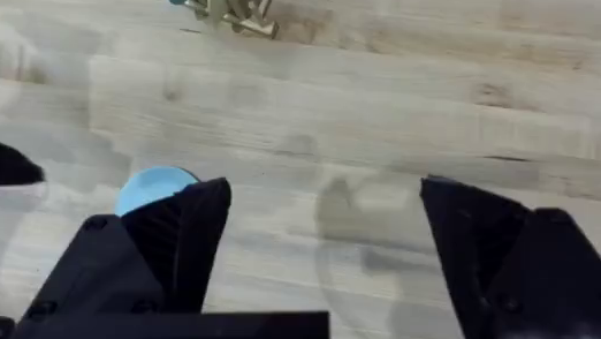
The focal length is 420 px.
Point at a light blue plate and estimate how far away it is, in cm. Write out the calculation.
Location: (160, 181)
Endpoints: (118, 198), (186, 171)
Size in the image = sqrt((186 - 118)^2 + (198 - 171)^2) = 73 px
Actual size ≈ 9.0 cm
Depth = focal length * actual size / size in the image = 420 * 9.0 / 73 = 51.8 cm
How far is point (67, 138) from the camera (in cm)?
52.0
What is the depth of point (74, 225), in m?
0.513
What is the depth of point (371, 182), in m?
0.494
